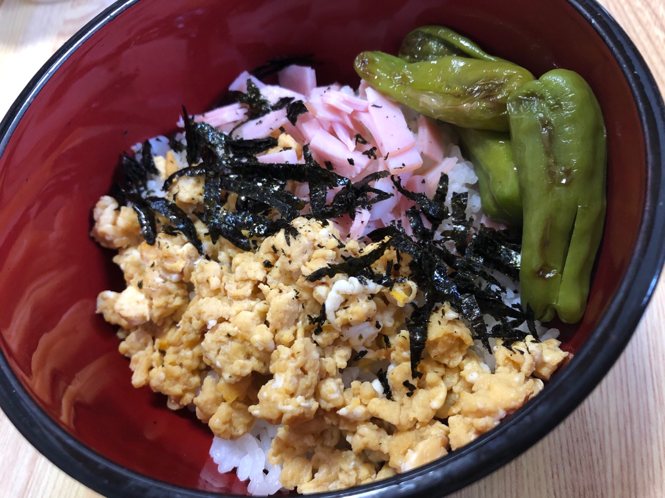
From the camera's point of view, which is nearer: the green shishito pepper seen at [558, 190] or pixel [134, 108]? The green shishito pepper seen at [558, 190].
I'd like the distance from the camera to the scrambled egg. Use centimeters. 13.4cm.
Kindly provide the distance between pixel [186, 70] and the scrambled egg seen at [291, 366]. Use centimeters. 9.7cm.
Find the depth of pixel [399, 93]. Use centimeters. 17.0cm.
Pixel [522, 22] is how far from the camera, in centimeters? 15.9cm.
Pixel [186, 70]: less than 11cm from camera? No.
The green shishito pepper seen at [558, 190] from pixel [134, 108], distance, in centimeters? 11.6cm.
